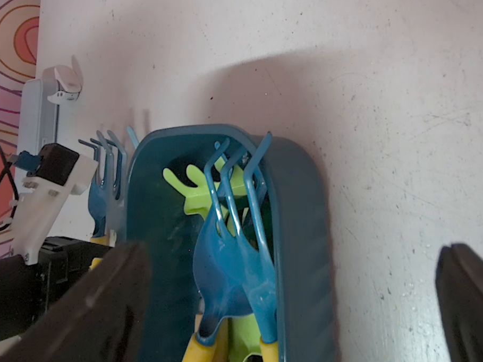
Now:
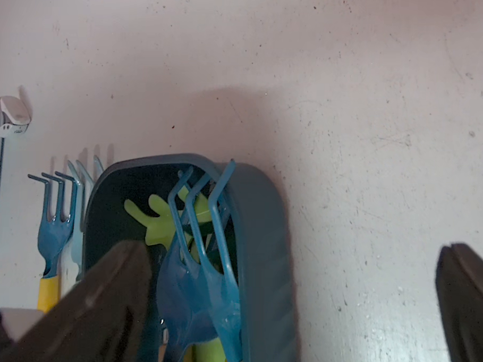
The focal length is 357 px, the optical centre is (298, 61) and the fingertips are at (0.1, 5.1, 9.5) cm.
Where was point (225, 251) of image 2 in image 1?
[260, 227]
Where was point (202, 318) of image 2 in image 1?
[237, 292]
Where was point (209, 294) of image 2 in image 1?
[244, 269]
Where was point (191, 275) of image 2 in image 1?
[227, 248]
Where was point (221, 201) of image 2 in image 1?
[257, 175]
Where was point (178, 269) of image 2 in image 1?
[214, 241]
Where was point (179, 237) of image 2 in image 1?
[215, 209]
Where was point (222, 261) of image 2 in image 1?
[258, 237]
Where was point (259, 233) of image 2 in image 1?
[296, 211]
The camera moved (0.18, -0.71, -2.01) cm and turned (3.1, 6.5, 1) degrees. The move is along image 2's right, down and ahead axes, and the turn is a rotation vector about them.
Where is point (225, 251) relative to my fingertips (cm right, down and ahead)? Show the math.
In image 1: (260, 227)
Lens distortion: small
Without the rotation = (260, 227) rotated by (-3.1, -6.5, -1) degrees = (220, 256)
Parallax in x = 220 - 225 = -5 px, too small to triangulate
Depth by eye ≈ 20.1 cm
Right of the camera ≈ -4.1 cm
Down from the camera ≈ 10.0 cm
From the fingertips = (right, down, depth) - fingertips = (-4.1, 10.0, 20.1) - (0.1, 5.1, 9.5) = (-4.2, 4.9, 10.6) cm
Would closing now pinch that exact spot? no
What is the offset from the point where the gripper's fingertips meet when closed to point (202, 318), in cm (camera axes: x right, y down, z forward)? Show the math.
In image 1: (237, 292)
Lens distortion: small, but non-square pixels can throw off triangulation
Depth by eye ≈ 23.4 cm
Right of the camera ≈ -6.3 cm
Down from the camera ≈ 15.7 cm
From the fingertips = (right, down, depth) - fingertips = (-6.3, 15.7, 23.4) - (0.1, 5.1, 9.5) = (-6.4, 10.6, 13.9) cm
Would closing now pinch that exact spot? no
